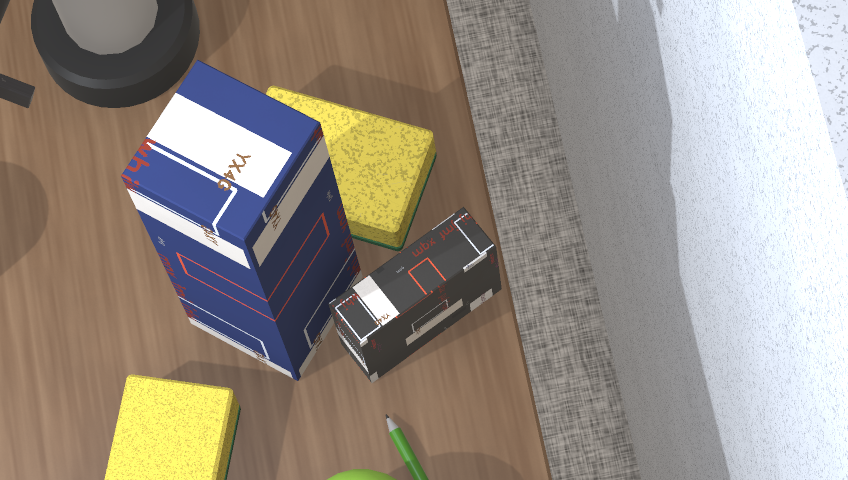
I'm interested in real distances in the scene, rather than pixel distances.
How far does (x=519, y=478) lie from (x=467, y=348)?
8.1cm

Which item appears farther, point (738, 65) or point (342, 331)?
point (342, 331)

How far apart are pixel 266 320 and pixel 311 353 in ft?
0.291

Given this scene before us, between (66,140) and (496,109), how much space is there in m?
0.934

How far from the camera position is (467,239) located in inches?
54.75

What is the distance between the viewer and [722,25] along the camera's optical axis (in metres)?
1.119

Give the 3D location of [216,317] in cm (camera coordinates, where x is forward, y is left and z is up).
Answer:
(141.1, 11.4, -4.2)

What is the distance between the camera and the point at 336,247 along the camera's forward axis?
138.5cm

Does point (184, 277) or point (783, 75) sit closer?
point (783, 75)

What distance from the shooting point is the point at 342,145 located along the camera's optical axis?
1.456m

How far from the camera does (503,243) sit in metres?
2.347

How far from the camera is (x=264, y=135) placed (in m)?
1.257

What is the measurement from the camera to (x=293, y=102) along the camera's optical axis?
146.8 cm

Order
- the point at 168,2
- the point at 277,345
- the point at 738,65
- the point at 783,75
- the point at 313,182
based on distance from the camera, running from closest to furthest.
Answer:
the point at 783,75 → the point at 738,65 → the point at 313,182 → the point at 277,345 → the point at 168,2

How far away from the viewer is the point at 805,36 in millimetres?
916

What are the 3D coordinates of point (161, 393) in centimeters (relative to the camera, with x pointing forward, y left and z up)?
(141.0, 14.4, -8.4)

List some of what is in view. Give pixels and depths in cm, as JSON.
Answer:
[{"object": "box", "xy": [245, 217], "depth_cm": 124.2}]

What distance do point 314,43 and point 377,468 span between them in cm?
26.3
